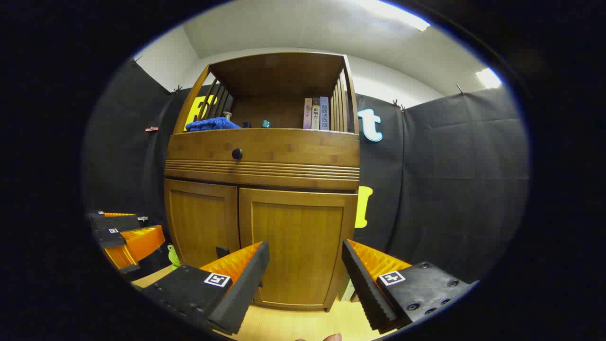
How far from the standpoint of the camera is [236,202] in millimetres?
332

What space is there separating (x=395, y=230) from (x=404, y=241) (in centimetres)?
14.1

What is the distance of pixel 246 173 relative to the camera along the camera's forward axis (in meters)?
0.333

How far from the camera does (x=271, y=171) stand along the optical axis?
333mm

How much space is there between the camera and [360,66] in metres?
1.070

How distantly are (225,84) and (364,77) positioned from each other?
1.195 m

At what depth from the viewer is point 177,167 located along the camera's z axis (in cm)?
33.4

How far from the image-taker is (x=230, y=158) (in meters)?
0.336

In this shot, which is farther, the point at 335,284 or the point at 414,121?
the point at 414,121

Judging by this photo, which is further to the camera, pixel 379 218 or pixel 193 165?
pixel 379 218

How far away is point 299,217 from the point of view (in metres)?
0.336

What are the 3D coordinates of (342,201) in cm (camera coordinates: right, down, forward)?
(8.7, 7.0, 33.4)

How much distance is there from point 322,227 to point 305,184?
12.2cm

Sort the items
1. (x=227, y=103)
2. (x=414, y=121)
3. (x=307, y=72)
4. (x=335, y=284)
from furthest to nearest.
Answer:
(x=414, y=121) > (x=227, y=103) > (x=307, y=72) > (x=335, y=284)

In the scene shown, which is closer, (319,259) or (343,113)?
(319,259)

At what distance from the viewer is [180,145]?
340 millimetres

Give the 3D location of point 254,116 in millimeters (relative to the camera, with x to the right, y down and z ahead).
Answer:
(-274, -363, 758)

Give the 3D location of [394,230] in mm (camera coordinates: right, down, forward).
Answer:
(703, 497, 955)

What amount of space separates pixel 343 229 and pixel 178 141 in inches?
21.69

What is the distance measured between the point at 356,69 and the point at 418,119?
0.788 metres

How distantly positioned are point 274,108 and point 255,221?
0.695 metres

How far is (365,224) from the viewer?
945 millimetres

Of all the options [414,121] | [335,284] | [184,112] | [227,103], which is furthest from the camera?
[414,121]
